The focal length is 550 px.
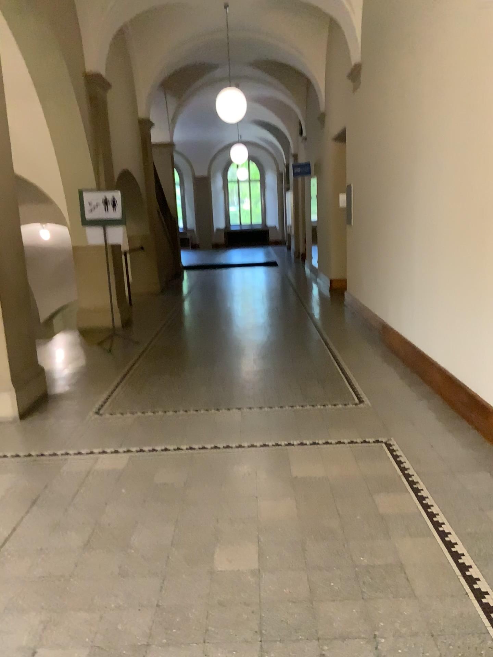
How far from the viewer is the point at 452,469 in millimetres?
3055

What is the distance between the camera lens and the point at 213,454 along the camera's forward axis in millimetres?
3439

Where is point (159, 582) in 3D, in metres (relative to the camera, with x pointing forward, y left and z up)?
(2.25, 0.35, -1.07)

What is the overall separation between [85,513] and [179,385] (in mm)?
2040

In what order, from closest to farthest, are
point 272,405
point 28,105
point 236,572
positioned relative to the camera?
point 236,572 → point 272,405 → point 28,105

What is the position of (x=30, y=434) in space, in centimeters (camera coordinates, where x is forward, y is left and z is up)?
(392, 154, -81)

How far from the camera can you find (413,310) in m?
4.67

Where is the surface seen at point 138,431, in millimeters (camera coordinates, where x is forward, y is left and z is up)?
(3867, 753, -776)

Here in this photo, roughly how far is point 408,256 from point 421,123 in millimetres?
1083

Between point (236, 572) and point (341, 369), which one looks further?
point (341, 369)

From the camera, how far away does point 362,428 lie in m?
3.74

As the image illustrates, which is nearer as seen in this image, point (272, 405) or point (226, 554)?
point (226, 554)

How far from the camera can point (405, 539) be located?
244 centimetres

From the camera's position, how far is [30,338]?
449cm

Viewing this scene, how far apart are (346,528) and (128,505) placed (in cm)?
112

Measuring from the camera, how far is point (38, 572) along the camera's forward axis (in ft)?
7.70

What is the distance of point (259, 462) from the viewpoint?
3.31 metres

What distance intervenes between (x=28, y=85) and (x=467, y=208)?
3.66 m

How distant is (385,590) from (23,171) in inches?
161

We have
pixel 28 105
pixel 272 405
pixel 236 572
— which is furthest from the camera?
pixel 28 105

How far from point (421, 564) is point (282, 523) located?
0.66 meters

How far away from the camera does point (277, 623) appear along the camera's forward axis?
2004 mm

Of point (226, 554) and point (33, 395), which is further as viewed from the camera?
point (33, 395)
